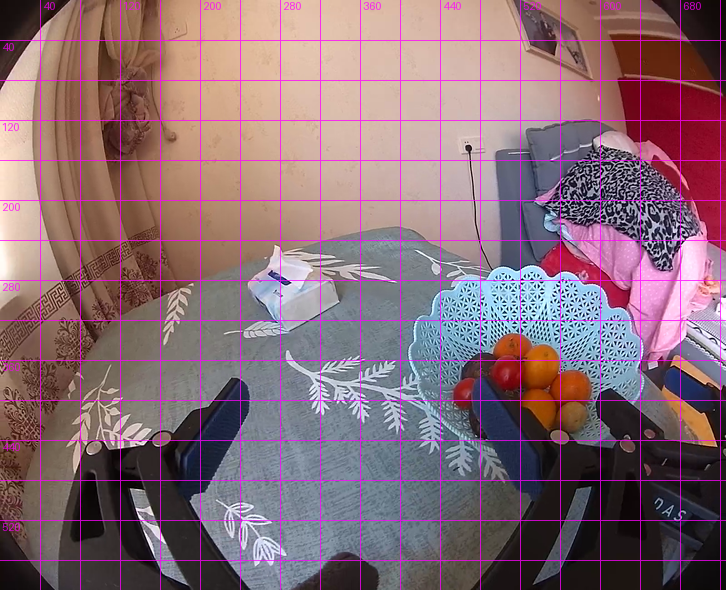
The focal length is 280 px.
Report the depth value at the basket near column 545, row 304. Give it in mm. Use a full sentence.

As far as I can tell, the basket near column 545, row 304 is 260 mm from the camera.

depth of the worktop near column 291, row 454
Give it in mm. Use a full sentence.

The estimated depth of the worktop near column 291, row 454 from the camera is 211 mm.

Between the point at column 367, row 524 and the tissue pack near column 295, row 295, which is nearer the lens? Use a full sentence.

Checking the tissue pack near column 295, row 295 against the point at column 367, row 524, the one with less depth is the point at column 367, row 524.

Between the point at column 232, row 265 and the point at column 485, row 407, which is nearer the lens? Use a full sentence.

Out of the point at column 485, row 407 and the point at column 232, row 265, closest to the camera is the point at column 485, row 407.

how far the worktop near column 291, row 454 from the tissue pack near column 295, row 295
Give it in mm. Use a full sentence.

The distance separating the worktop near column 291, row 454 and the tissue pack near column 295, row 295 is roughly 207 mm.

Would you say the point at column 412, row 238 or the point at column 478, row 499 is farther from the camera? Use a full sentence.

Of the two, the point at column 412, row 238 and the point at column 478, row 499, the farther is the point at column 412, row 238.

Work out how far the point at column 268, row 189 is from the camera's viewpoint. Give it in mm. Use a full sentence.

Measured from the camera, the point at column 268, row 189 is 1042 mm away.

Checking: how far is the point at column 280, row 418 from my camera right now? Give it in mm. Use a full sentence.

Along the camera's viewing axis, the point at column 280, row 418 is 247 mm out.

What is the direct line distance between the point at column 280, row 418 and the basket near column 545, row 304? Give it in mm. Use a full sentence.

A straight line from the point at column 280, row 418 to the basket near column 545, row 304 would be 302 mm long.

